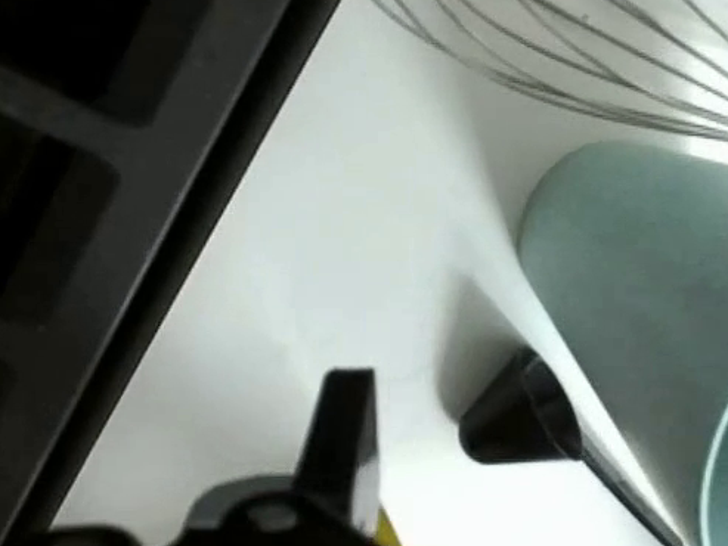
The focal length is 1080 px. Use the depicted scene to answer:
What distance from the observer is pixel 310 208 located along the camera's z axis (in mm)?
283

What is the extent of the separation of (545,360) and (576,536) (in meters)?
0.068

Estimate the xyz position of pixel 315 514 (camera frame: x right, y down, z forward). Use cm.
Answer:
(-0.5, 2.6, 11.7)

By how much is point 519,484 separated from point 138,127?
168 mm

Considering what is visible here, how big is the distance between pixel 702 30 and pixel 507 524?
0.160m

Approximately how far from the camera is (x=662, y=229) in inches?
8.93

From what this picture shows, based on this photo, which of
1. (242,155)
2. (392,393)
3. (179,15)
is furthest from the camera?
(392,393)

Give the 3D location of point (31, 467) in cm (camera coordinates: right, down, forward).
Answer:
(-7.5, 4.4, 25.5)

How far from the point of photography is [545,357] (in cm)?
31.6

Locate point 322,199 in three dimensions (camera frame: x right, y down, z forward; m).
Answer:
(-0.010, -0.019, 0.283)

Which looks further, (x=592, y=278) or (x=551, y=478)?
(x=551, y=478)

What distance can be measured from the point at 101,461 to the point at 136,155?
0.323 feet

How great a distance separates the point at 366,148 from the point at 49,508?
126 millimetres

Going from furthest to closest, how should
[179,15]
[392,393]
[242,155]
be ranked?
1. [392,393]
2. [242,155]
3. [179,15]

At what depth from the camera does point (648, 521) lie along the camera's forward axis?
345mm

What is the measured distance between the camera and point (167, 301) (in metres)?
0.281

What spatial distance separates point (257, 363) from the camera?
29.5cm

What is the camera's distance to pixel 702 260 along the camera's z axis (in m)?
0.205

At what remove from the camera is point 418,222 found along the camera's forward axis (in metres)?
0.291

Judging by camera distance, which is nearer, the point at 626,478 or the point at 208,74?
the point at 208,74

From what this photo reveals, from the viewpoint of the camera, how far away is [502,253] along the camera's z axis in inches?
11.85

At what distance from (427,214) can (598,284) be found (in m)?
0.065
